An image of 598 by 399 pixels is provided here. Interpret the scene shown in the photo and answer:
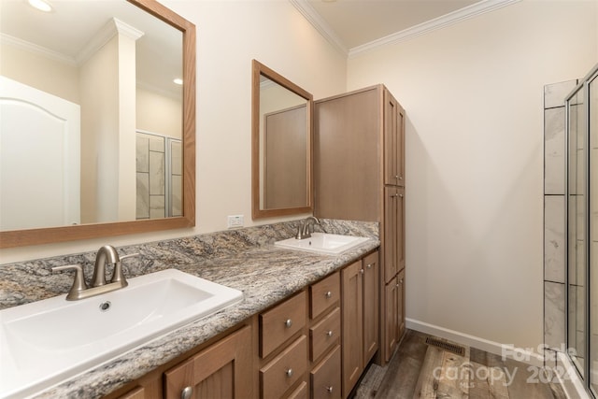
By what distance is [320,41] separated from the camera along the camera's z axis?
7.57 feet

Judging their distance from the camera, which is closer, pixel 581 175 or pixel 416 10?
pixel 581 175

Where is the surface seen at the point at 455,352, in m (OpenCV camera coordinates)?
(1.25, 1.22, 2.00)

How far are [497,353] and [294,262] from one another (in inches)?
76.9

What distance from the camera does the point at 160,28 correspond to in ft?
3.84

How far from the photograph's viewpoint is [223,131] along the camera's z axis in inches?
56.6

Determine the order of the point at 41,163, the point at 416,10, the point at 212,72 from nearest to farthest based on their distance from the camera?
the point at 41,163 < the point at 212,72 < the point at 416,10

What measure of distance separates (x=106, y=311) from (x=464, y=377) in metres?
2.16

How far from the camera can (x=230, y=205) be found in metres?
1.48

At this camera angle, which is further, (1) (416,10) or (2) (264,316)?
(1) (416,10)

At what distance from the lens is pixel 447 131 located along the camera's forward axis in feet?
7.27

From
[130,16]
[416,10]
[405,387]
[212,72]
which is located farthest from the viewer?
[416,10]

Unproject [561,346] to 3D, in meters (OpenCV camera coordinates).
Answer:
(1.85, 1.04, 1.77)

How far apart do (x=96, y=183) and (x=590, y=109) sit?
8.73 ft

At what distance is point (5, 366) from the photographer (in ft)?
1.70

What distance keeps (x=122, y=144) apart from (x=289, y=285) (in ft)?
2.97

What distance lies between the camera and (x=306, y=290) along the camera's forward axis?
1.12 meters

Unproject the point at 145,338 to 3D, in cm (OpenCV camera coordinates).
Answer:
(-36, 33, 59)

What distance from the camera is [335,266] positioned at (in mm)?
1268

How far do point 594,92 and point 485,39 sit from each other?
0.92 meters

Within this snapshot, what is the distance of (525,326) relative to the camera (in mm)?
1914

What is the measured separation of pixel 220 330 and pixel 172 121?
98 cm
